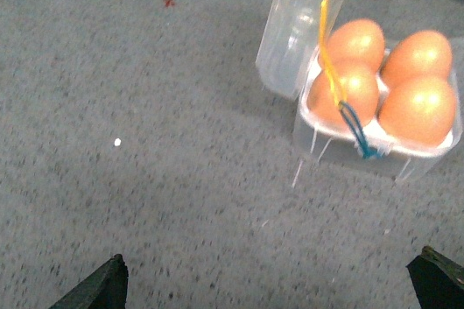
- what in-plane offset gets the end effector aligned with the orange-brown egg at (424, 52) in the wrist cam view
Roughly is fine.
- 11 centimetres right and 3 centimetres up
- to reach the box at (287, 66) do the jaws go right? (Y/N)
- Y
- Looking at this wrist-camera photo, should the end effector go up or down to be pointed right at the box at (287, 66)?
- Up
